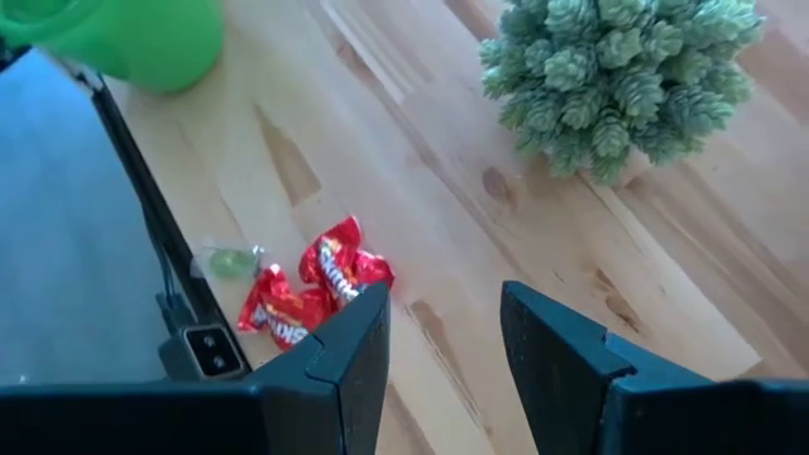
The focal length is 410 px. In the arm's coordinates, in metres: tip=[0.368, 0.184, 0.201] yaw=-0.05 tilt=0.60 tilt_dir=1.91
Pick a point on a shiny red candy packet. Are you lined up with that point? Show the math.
Shiny red candy packet: pixel (285, 314)
Spot straight below the gripper: (497, 303)
Gap right in the image ≈ -0.159 m
Gap up in the image ≈ -0.009 m
Image right, in the arm's axes = (cos(yaw), sin(yaw)) = (cos(-0.05), sin(-0.05)) = (0.999, -0.050)
Image up, in the arm's axes = (-sin(yaw), cos(yaw)) = (0.050, 0.999)
Move = gap right * image right + gap up * image up = -0.159 * (0.999, -0.050) + (-0.009) * (0.050, 0.999) = (-0.159, -0.001) m
Target = tip + move = (0.368, 0.184) + (-0.159, -0.001) = (0.209, 0.183) m
Distance to move = sqrt((-0.159)^2 + (-0.001)^2) = 0.159 m
Lined up (within 0.02 m)? 0.159 >= 0.02, so no
